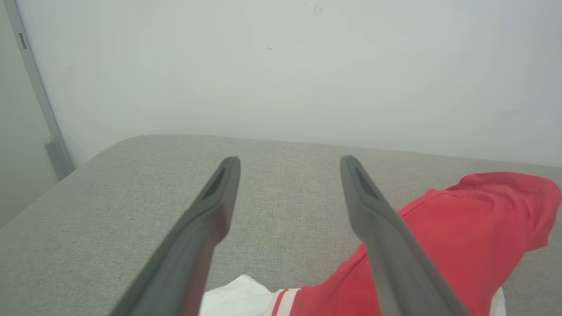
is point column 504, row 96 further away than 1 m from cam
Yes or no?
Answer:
no
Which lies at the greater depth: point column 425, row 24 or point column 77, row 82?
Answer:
point column 77, row 82
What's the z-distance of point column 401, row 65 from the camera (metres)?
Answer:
Roughly 0.581 m.
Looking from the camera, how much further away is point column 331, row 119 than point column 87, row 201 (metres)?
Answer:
0.310 m more distance.
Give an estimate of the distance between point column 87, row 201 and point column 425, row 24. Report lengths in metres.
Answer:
0.710 m
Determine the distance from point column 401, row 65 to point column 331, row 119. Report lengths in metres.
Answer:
That's roughly 0.213 m.
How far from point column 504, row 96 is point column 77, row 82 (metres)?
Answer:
Roughly 1.117 m.
